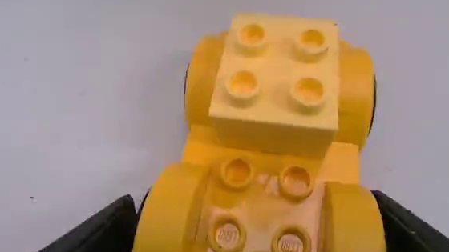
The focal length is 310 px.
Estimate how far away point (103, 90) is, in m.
0.13
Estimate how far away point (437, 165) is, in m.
0.11
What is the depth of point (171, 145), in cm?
11.5
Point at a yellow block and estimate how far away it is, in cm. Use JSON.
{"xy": [275, 102], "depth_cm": 8.0}
